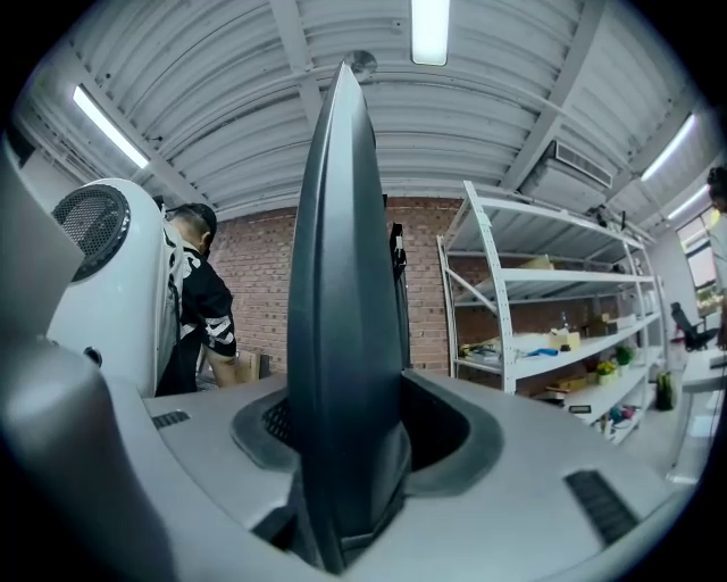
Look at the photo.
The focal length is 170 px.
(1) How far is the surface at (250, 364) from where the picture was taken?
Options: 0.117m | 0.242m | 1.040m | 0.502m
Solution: 1.040m
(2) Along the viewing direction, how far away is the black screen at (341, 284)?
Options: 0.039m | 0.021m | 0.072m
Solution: 0.072m
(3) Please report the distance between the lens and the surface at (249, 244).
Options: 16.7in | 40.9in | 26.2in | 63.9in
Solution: 63.9in
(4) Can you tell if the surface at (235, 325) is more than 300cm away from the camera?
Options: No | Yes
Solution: No
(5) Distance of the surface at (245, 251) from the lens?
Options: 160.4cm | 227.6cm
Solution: 160.4cm
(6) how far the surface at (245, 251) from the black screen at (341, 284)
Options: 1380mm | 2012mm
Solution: 2012mm
